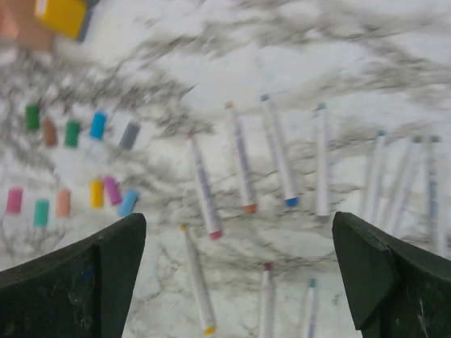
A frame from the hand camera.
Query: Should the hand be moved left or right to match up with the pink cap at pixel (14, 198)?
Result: Left.
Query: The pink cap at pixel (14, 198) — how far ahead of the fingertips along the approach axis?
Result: About 150 millimetres.
